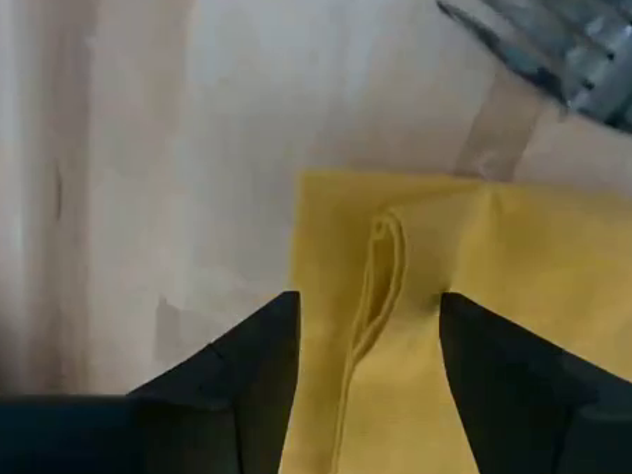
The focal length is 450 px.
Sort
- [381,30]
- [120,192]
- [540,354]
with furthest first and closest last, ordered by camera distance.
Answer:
[120,192], [381,30], [540,354]

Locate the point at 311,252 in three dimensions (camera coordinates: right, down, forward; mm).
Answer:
(-1, 4, 121)

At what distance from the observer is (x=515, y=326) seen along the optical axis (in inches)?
3.26

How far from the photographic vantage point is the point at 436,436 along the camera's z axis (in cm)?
13.5

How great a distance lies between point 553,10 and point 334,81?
5.0 centimetres

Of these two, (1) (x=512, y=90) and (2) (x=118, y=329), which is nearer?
(1) (x=512, y=90)

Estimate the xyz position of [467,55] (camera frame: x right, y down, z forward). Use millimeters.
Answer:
(34, -41, 101)

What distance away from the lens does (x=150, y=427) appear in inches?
1.32

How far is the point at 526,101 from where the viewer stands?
0.340 feet

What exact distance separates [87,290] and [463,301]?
0.112 metres

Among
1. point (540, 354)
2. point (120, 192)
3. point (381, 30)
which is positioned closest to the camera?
point (540, 354)

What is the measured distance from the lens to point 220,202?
12.4 centimetres

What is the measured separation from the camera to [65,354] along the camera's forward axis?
0.154m

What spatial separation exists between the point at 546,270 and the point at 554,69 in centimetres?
4.9

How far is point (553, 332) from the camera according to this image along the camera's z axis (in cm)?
11.9

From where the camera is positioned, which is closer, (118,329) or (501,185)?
(501,185)

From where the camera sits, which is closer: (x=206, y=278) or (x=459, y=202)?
(x=459, y=202)

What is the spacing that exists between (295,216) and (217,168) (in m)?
0.024

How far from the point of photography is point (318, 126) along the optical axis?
0.112m

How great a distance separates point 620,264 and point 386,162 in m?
0.064

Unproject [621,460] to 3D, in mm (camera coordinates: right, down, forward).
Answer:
(34, 25, 48)

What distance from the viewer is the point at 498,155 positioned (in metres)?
0.110

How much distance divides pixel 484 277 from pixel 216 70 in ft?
0.276
